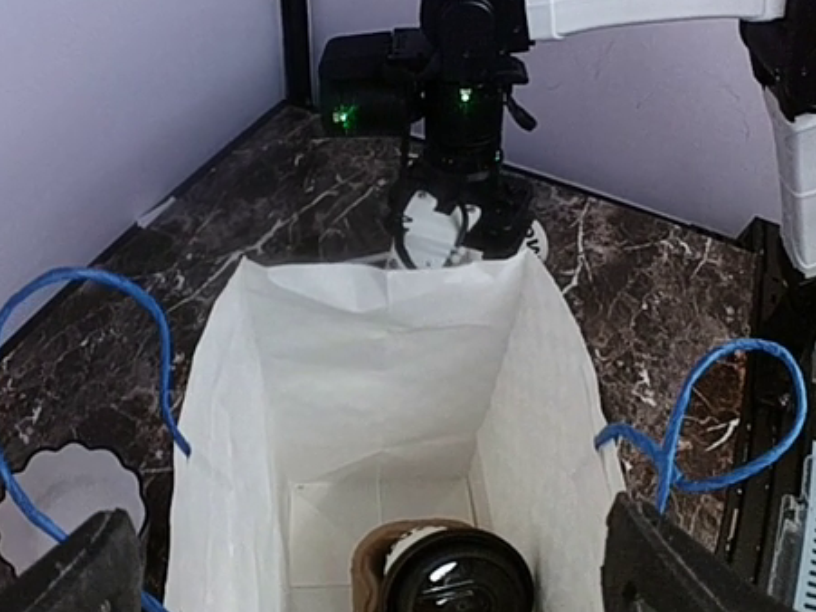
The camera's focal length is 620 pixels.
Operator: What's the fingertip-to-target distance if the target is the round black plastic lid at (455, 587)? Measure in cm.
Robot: about 25.4 cm
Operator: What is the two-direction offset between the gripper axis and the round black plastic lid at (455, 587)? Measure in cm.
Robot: 4.9 cm right and 21.5 cm down
